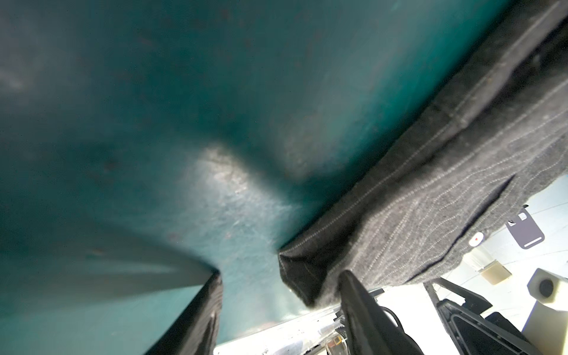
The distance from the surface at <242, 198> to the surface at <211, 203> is 1.0 centimeters.
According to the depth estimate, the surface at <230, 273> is 9.3 centimeters from the camera.
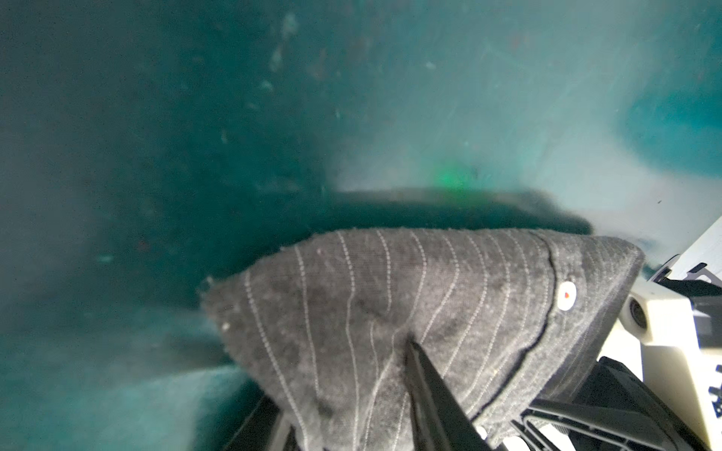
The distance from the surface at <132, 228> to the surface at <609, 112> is 15.4 centimeters.
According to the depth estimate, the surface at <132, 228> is 4.9 centimeters from the camera.
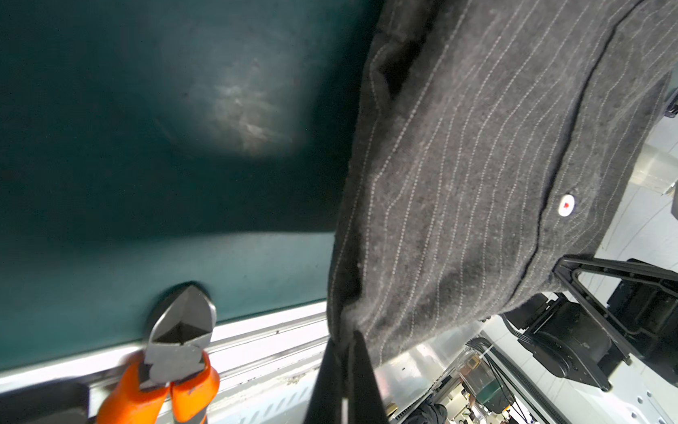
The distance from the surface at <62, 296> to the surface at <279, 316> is 8.7 centimeters.
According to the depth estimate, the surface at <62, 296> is 8.0 centimeters from the camera.
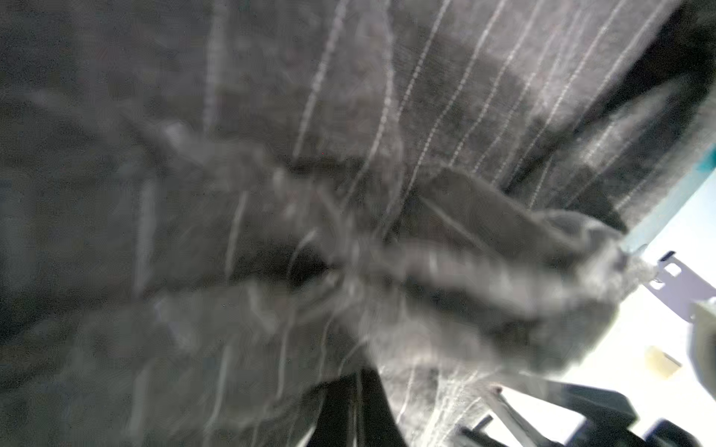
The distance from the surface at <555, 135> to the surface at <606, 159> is 2.6 centimeters.
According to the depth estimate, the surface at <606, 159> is 9.6 centimeters from the camera.
